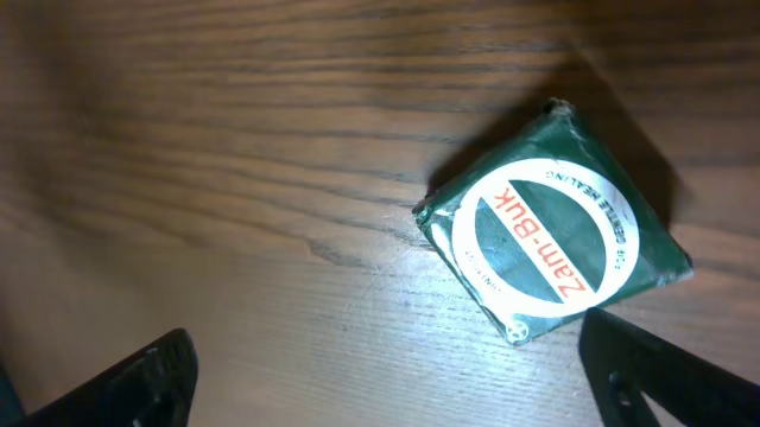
Planning a pinch grasp on the small dark green round pack @ (548, 235): how wide is it?
a: 8.7 centimeters b: 6.1 centimeters
Answer: b
